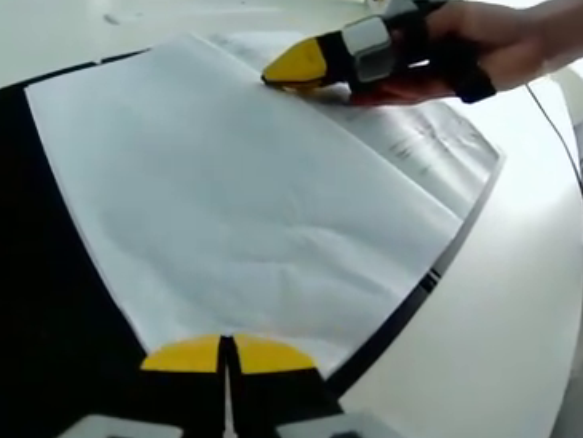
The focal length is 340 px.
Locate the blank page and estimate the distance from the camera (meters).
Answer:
(222, 197), 0.173 meters

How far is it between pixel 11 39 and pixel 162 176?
339mm

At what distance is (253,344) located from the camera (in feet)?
0.329

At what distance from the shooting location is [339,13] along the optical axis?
1.960ft

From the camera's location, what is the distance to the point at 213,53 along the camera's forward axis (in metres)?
0.283

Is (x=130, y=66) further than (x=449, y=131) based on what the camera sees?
No

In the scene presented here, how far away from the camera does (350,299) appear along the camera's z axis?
15.2 centimetres

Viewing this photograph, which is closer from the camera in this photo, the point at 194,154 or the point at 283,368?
the point at 283,368

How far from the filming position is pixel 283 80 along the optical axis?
0.240 metres

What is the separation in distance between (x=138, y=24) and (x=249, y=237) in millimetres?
343

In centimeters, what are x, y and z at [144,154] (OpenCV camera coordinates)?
(-8.5, -3.7, 18.1)

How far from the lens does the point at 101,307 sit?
0.118 m

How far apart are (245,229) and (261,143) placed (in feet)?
0.234

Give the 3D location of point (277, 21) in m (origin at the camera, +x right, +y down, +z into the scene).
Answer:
(-0.011, -0.292, 0.442)

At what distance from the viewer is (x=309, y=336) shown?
135mm

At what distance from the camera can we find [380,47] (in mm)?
213

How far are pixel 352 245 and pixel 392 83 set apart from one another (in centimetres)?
14.4

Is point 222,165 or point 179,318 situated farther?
point 222,165
